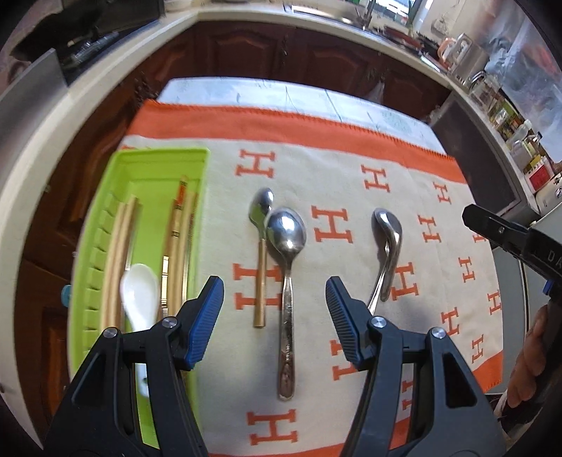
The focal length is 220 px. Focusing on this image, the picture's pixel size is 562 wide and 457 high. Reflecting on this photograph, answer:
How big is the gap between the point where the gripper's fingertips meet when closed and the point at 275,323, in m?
0.083

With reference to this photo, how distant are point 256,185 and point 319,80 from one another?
72.9cm

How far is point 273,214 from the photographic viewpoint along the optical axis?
0.762 ft

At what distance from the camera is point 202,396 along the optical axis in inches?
5.58

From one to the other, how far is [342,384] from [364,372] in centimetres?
2.7

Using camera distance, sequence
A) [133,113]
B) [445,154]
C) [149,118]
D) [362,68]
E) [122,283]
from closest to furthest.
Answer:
[122,283], [149,118], [133,113], [445,154], [362,68]

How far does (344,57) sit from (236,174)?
2.425ft

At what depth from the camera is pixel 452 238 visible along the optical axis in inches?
10.93

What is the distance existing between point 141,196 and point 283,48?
0.731 metres

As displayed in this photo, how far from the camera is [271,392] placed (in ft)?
0.506

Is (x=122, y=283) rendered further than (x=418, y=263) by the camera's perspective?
No

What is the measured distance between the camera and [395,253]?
0.725ft

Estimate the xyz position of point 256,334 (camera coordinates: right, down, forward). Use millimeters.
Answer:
(-18, 104, 180)

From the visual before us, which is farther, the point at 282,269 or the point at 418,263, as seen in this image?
the point at 418,263

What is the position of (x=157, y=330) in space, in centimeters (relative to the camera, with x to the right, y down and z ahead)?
(-4.5, 4.2, 6.6)

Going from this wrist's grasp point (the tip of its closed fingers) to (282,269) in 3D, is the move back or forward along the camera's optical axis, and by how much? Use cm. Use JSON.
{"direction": "forward", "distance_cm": 8.2}

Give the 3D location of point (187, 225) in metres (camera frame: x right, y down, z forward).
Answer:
(-0.091, 0.004, 0.210)

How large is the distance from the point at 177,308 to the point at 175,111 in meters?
0.285

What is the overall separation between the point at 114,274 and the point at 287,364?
7.53 inches

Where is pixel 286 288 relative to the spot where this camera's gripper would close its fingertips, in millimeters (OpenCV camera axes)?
(11, 30, 72)

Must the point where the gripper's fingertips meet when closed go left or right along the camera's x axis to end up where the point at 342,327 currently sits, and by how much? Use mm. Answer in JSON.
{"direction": "right", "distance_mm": 29}

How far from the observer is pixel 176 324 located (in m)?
0.072

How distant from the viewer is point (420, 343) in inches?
2.38

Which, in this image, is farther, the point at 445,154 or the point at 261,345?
the point at 445,154

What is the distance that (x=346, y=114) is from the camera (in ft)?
1.227

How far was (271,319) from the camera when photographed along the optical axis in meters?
0.188

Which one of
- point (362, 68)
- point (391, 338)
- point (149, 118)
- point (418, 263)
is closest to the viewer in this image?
point (391, 338)
